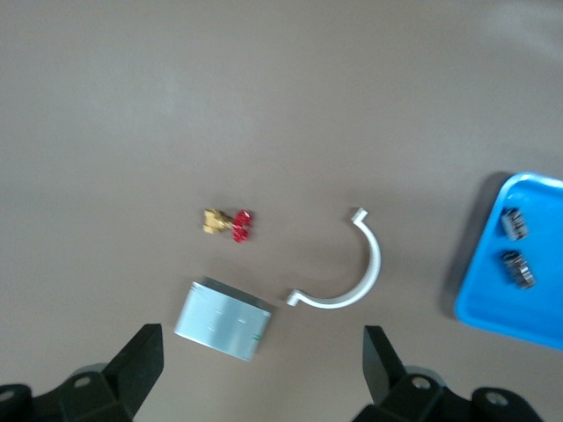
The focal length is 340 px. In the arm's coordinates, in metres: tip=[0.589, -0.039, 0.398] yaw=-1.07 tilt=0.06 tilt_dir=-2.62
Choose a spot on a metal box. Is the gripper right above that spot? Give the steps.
Metal box: at (223, 318)
Spot straight below the gripper: (277, 216)
Offset right in the picture ~ -0.091 m
Offset up in the picture ~ -0.161 m
Picture right, in the arm's axes = (cos(yaw), sin(yaw)) = (cos(-1.07), sin(-1.07)) = (0.480, -0.877)
Picture up, in the arm's axes = (-sin(yaw), cos(yaw)) = (0.877, 0.480)
Move = offset right * picture right + offset up * picture up = -0.091 * (0.480, -0.877) + (-0.161) * (0.877, 0.480) = (-0.185, 0.003) m
New position = tip + move = (0.589, -0.039) + (-0.185, 0.003) = (0.404, -0.036) m
Distance to move = sqrt((-0.185)**2 + 0.003**2) = 0.185 m
Lined up (within 0.02 m)? 0.185 >= 0.02, so no
